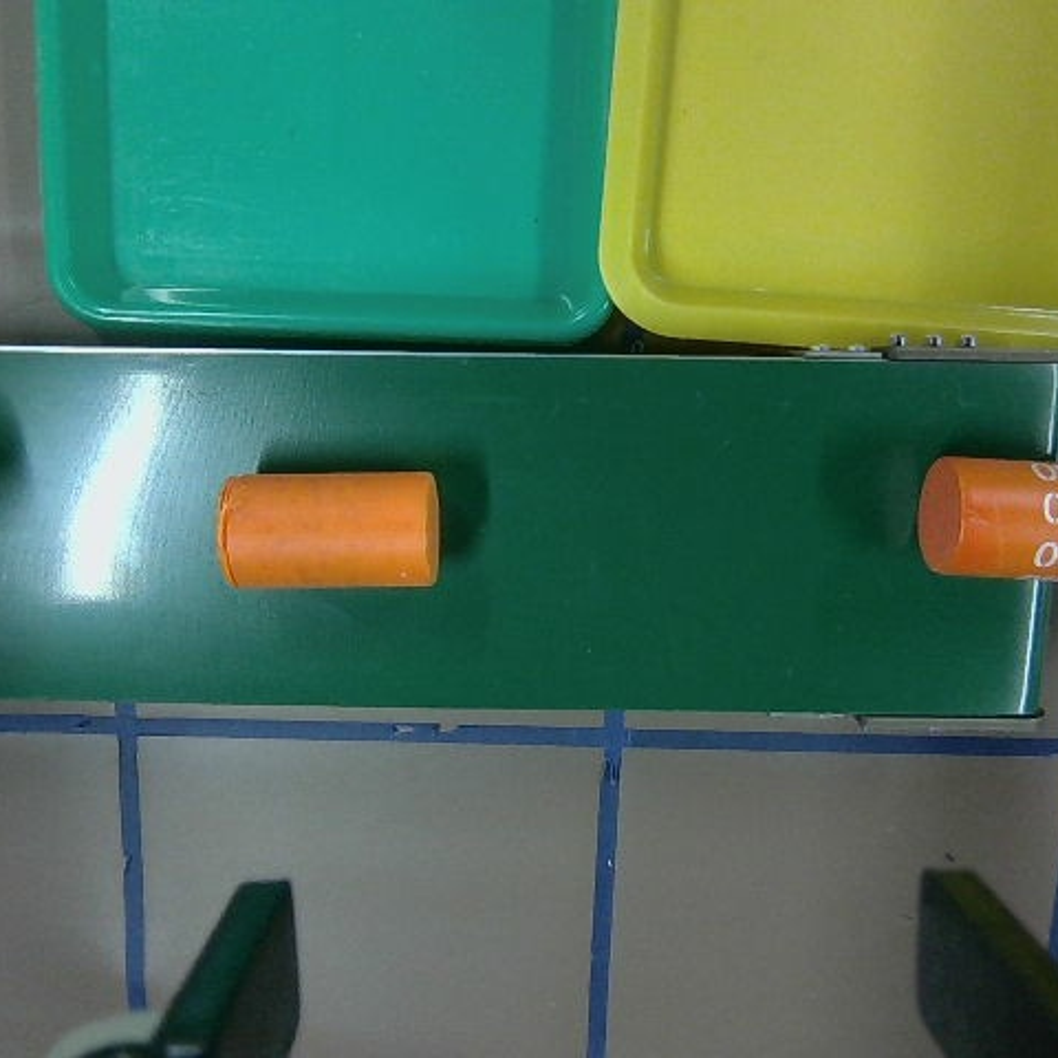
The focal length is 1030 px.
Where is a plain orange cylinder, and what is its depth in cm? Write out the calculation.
Position in the image: (292, 530)
Edge pixels: (219, 530), (439, 530)
Apparent span = 439 - 219 = 220 px
Actual span: about 8.3 cm
Distance = focal length * actual span / apparent span = 1030 * 8.3 / 220 = 38.9 cm
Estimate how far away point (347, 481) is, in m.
0.395
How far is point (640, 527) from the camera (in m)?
0.423
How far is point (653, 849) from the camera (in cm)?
52.4
